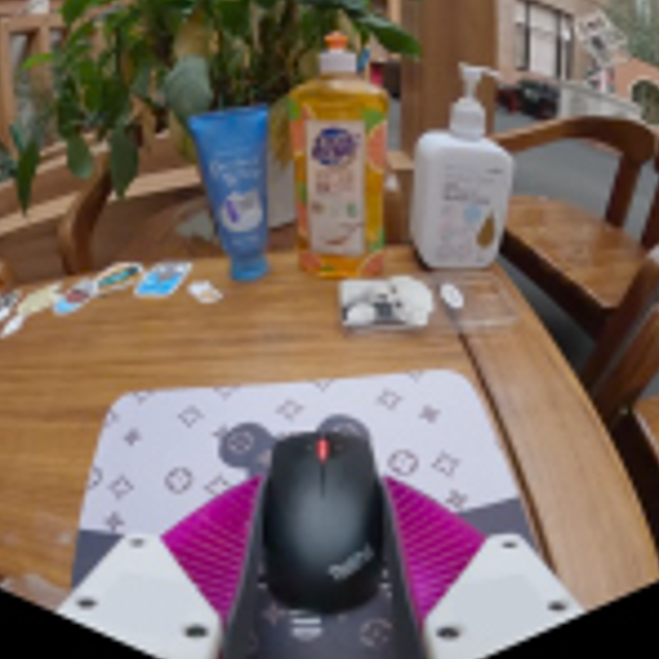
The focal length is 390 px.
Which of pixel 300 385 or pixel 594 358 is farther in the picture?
pixel 594 358

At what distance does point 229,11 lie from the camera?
57.8 cm

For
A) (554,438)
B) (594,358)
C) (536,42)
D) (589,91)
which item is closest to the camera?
(554,438)

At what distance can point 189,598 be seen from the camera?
0.073 metres

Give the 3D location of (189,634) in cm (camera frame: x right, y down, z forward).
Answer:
(-3.1, 6.8, 6.2)

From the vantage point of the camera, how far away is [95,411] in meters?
0.244

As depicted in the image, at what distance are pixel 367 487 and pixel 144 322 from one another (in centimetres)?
26.0

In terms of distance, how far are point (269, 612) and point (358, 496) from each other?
3.06 inches

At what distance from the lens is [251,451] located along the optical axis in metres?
0.221

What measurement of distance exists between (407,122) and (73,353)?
1482mm

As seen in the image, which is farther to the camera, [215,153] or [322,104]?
[215,153]

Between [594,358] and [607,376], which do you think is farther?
[594,358]

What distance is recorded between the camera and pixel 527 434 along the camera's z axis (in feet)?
0.730

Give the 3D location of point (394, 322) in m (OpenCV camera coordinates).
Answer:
(0.051, -0.005, 0.304)

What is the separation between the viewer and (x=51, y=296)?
0.370 m

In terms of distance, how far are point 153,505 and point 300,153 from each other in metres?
0.279

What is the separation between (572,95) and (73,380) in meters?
6.211

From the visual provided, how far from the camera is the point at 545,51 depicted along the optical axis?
5068mm

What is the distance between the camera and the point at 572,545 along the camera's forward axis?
0.523 ft

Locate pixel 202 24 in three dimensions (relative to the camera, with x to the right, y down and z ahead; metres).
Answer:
(-0.224, -0.552, 0.506)

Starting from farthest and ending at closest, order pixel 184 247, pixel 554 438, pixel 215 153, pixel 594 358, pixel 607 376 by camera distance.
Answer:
pixel 184 247 → pixel 594 358 → pixel 607 376 → pixel 215 153 → pixel 554 438

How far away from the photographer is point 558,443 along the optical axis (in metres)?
0.215

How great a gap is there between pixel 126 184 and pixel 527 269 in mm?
859
